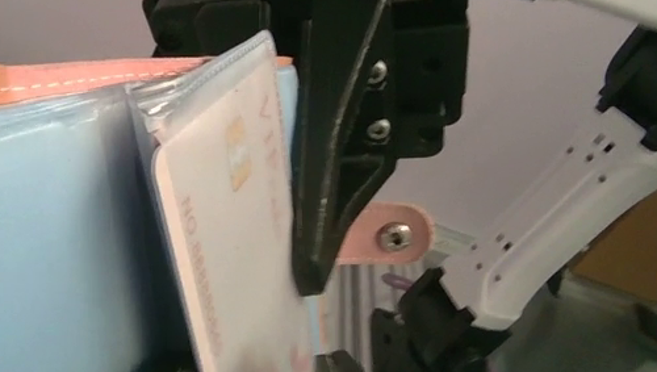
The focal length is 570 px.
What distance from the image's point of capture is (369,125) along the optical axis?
6.79 inches

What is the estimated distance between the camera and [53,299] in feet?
0.201

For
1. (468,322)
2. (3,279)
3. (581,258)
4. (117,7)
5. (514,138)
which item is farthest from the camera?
(581,258)

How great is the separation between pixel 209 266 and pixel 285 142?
0.056 m

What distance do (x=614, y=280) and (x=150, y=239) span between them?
0.953 meters

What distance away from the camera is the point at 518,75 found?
747mm

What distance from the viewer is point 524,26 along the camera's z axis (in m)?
0.711

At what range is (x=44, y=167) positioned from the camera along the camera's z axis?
60 millimetres

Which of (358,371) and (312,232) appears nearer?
(358,371)

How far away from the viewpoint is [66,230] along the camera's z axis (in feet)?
0.207

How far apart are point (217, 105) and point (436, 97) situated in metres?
0.118

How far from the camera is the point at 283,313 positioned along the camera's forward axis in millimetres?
114

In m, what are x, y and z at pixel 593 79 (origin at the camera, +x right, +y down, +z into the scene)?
(0.322, -0.132, 0.747)

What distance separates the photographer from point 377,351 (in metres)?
0.613

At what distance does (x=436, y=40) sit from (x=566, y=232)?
32.2cm

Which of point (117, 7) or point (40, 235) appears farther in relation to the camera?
point (117, 7)

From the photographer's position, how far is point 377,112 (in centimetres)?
17.1

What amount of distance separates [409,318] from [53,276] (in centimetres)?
49.9

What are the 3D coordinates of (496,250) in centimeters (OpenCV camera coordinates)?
(13.4, 5.2, 48.9)

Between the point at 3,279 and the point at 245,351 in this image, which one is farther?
the point at 245,351

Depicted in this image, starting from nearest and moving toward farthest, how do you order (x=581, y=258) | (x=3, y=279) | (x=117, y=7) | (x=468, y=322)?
1. (x=3, y=279)
2. (x=468, y=322)
3. (x=117, y=7)
4. (x=581, y=258)

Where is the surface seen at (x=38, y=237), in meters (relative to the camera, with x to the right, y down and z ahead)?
(-0.032, 0.006, 0.059)

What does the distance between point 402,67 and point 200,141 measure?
0.391 feet
